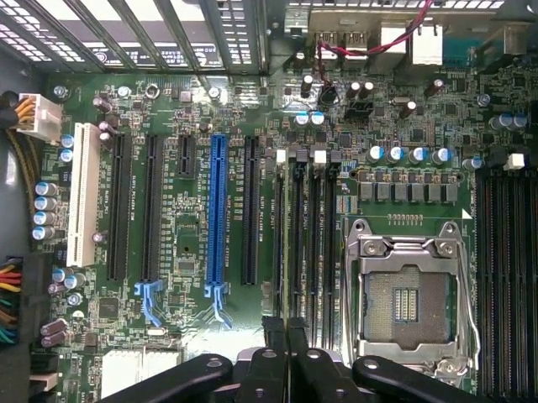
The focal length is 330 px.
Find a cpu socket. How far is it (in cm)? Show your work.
Location: (408, 302)
Endpoints: (343, 300), (472, 304)
Apparent size = sqrt((472 - 343)^2 + (304 - 300)^2) = 129 px
True size ≈ 7.6 cm
Distance from the camera = focal length * true size / apparent size = 330 * 7.6 / 129 = 19.4 cm
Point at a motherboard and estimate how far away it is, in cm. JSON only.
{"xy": [168, 117], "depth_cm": 21.1}
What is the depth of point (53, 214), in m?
0.207
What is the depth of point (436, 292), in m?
0.200
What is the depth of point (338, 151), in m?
0.190
